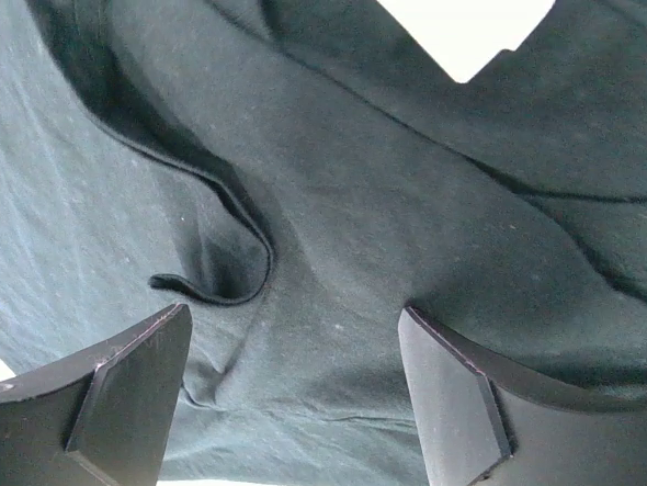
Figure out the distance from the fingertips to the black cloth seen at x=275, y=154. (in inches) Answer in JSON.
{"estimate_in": 2.1}
